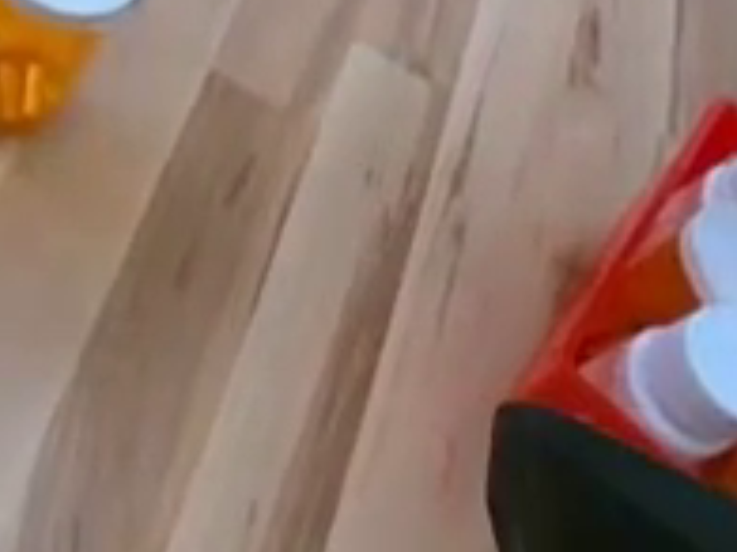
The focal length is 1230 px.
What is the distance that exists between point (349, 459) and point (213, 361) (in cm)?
5.1

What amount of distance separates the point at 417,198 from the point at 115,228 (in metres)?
0.12

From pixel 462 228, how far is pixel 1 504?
19.9cm

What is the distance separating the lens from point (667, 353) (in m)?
0.37

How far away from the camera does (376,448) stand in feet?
1.25

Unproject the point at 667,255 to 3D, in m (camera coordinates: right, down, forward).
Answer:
(0.087, -0.006, 0.393)

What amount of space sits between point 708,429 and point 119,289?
171mm

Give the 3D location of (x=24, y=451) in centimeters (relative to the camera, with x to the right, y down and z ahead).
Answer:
(-9.3, 4.8, 32.1)

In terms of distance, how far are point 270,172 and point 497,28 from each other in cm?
14.0

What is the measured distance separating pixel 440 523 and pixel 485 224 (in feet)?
0.38

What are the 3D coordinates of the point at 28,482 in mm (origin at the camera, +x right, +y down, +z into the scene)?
(-91, 55, 317)

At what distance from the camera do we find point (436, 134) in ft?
1.50

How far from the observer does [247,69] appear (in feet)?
1.40

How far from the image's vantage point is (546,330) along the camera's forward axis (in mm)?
441

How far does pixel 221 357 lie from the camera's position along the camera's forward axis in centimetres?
36.7

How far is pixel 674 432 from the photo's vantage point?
1.214 ft

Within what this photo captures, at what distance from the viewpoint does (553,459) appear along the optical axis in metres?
0.10

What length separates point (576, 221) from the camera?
47.5 centimetres
